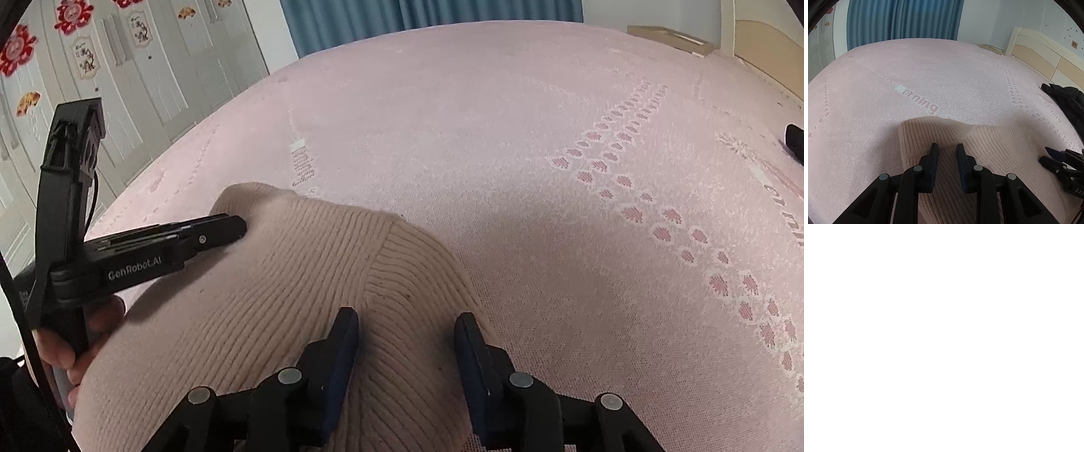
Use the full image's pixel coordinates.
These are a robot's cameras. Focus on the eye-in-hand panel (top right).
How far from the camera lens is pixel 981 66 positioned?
0.478 m

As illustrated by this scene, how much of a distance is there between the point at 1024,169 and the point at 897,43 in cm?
101.6

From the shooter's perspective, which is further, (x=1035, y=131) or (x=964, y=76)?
(x=964, y=76)

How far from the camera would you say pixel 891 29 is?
1.203 metres

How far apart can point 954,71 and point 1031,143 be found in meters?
0.312

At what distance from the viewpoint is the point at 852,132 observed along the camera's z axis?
5.37 inches

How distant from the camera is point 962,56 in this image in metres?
0.555

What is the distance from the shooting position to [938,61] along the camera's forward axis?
42.2 cm

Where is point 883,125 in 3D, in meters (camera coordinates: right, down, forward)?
(-0.101, 0.021, 0.160)

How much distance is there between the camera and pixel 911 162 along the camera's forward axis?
10.7 cm

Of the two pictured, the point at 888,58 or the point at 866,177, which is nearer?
the point at 866,177

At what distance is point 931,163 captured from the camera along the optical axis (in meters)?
0.082

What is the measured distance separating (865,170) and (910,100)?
6.12 inches

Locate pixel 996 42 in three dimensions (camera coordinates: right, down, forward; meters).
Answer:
(0.976, -1.368, 1.701)

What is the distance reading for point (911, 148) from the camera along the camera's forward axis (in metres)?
0.120

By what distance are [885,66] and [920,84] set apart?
203mm

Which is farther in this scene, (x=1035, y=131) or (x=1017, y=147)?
(x=1035, y=131)
